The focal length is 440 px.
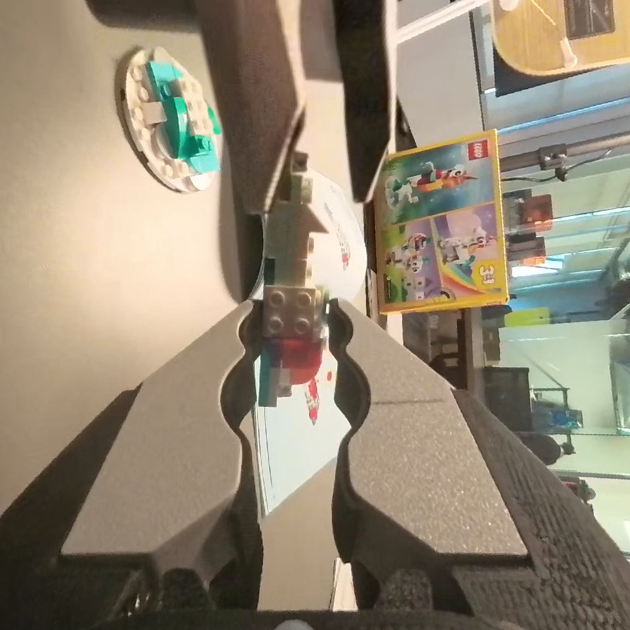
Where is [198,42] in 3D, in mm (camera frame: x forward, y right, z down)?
(249, -65, -148)

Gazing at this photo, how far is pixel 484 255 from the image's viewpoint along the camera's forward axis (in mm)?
498

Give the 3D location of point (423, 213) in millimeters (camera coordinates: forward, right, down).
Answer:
(530, 124, -116)

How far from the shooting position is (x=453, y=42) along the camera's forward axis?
12.453 ft

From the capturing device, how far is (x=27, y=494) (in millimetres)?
69

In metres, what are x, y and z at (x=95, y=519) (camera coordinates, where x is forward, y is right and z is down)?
(0.065, -0.034, 0.032)

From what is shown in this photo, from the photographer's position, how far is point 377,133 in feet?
0.484

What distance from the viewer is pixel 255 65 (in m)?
0.093

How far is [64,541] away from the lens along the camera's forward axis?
6.2cm

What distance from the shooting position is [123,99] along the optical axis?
0.628ft

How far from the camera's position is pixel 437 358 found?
3035 mm

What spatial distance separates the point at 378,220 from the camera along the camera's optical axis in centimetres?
55.0
